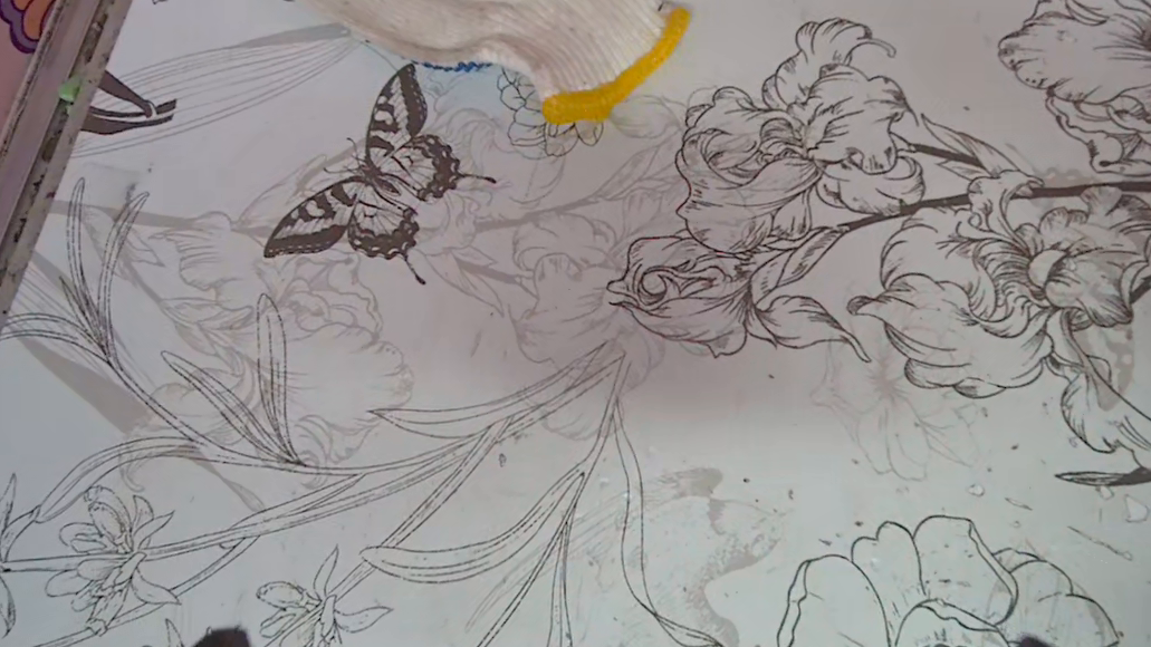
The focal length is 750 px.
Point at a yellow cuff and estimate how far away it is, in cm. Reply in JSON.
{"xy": [569, 107], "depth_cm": 27.4}
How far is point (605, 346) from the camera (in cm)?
26.9
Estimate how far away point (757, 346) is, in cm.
26.4
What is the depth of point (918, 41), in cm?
29.6
